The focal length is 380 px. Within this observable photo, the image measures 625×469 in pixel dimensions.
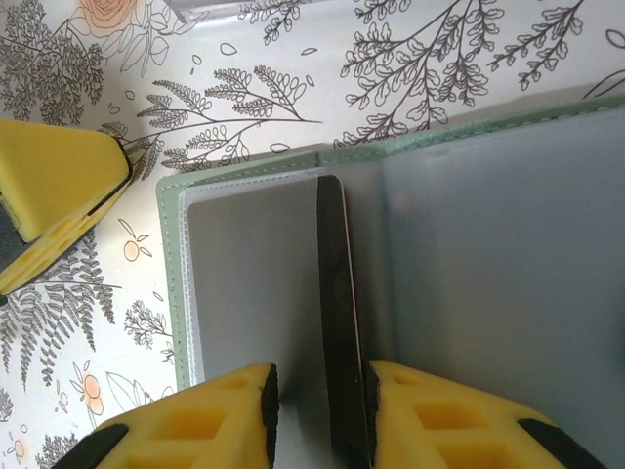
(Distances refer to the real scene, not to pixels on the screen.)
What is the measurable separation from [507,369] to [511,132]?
0.052m

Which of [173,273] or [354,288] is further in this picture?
[173,273]

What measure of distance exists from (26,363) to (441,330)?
0.205 meters

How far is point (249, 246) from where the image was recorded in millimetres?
113

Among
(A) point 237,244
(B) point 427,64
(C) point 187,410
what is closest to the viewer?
(C) point 187,410

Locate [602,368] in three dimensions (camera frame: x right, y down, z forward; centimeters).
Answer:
(5.7, 2.7, 7.5)

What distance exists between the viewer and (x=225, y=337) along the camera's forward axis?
12.0cm

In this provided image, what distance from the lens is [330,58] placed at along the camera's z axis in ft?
0.333

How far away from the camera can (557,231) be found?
0.078 m

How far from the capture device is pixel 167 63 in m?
0.130

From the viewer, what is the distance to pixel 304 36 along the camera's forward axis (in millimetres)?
105

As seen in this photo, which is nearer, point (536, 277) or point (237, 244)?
point (536, 277)

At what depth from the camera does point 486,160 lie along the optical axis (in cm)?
8.4

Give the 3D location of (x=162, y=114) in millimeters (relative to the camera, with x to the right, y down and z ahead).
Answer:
(-53, -42, 132)

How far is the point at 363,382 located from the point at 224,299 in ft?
0.167

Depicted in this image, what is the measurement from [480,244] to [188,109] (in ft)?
0.327

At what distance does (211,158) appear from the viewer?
0.123 m

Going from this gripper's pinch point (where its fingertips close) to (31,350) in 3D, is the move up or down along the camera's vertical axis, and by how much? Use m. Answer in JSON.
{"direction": "down", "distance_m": 0.022}

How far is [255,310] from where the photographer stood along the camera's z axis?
11.3cm

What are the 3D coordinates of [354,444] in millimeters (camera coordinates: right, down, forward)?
(10, 53, 96)

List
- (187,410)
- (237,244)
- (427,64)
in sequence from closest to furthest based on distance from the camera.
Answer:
(187,410) < (427,64) < (237,244)

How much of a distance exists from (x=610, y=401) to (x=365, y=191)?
0.067 m

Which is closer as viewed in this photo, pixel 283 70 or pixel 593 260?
pixel 593 260

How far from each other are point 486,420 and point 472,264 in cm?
3.4

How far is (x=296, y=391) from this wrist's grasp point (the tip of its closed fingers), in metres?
0.016

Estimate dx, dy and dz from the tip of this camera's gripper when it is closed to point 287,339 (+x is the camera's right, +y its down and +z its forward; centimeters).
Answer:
(-0.9, -0.6, 1.3)

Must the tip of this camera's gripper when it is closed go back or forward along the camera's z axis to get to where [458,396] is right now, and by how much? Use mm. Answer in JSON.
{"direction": "back", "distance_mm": 23}
